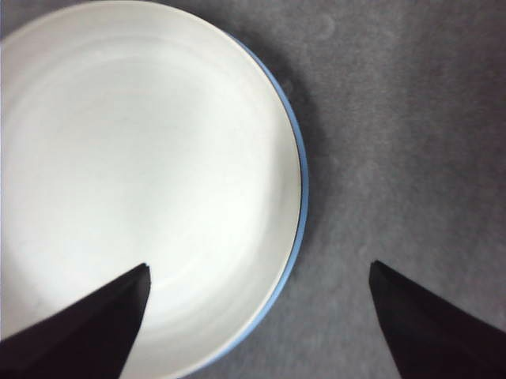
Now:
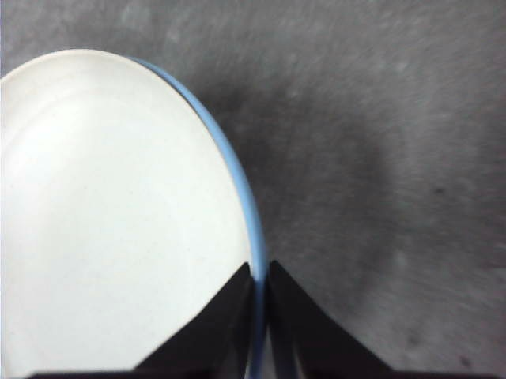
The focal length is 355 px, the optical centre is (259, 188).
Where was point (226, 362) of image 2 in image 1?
on the gripper
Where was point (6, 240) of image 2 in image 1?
out of view
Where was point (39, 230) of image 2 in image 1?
out of view
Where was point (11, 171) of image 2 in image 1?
out of view
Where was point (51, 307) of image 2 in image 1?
out of view
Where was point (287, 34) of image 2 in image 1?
out of view
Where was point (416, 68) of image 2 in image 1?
out of view
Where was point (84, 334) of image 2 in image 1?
out of view
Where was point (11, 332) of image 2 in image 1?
out of view
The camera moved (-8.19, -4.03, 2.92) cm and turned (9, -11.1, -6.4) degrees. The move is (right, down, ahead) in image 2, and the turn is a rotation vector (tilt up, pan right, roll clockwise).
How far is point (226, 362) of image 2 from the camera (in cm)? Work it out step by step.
Same point in image 1: it moves with the camera, so can't triangulate
Estimated depth ≈ 7.5 cm
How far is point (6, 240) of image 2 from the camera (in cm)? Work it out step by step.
Same point in image 1: out of view, so can't triangulate
Estimated depth ≈ 19.7 cm
